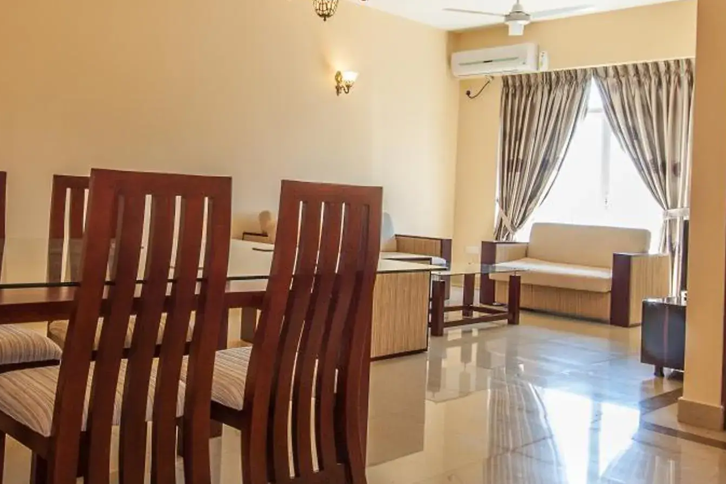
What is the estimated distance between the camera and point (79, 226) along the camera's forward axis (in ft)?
10.1

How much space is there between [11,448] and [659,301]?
371 centimetres

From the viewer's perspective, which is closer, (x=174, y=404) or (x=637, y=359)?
(x=174, y=404)

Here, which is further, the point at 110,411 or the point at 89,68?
the point at 89,68

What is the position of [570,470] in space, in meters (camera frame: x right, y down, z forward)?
(0.76, 0.84, 3.02)

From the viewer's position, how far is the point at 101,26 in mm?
5413

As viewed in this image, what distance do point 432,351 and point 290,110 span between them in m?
2.94

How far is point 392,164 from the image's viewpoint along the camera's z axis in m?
8.15

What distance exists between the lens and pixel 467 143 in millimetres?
8906

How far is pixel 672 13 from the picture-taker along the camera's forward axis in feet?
23.8

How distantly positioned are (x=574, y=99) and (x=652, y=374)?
4082 mm

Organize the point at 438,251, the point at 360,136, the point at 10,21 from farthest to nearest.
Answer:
the point at 360,136 > the point at 438,251 > the point at 10,21

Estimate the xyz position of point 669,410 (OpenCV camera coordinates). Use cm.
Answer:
(148, 80, 399)

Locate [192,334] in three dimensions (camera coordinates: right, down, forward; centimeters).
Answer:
(-45, 24, 196)

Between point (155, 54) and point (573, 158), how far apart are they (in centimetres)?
468

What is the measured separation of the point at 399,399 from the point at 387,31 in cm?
504

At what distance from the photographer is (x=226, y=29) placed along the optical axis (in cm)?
633

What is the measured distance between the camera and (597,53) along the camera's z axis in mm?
7702

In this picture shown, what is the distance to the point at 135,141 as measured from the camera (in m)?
5.70

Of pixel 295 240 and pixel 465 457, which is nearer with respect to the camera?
pixel 295 240

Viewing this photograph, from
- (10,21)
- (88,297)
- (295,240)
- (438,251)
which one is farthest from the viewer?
(438,251)

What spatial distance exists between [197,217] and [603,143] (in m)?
7.16

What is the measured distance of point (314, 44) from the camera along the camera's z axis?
714cm
